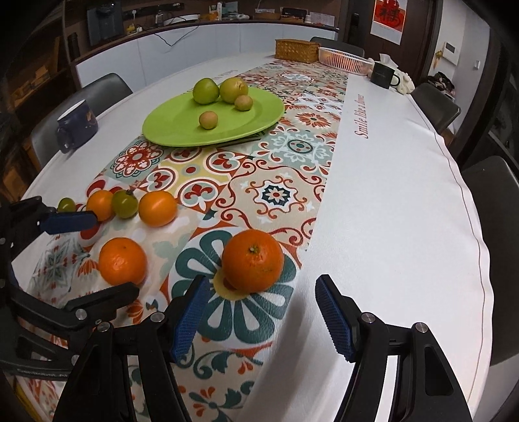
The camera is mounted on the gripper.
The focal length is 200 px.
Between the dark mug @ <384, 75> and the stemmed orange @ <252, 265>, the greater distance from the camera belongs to the dark mug.
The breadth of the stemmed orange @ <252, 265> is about 39 millimeters.
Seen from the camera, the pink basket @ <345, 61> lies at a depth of 549 millimeters.
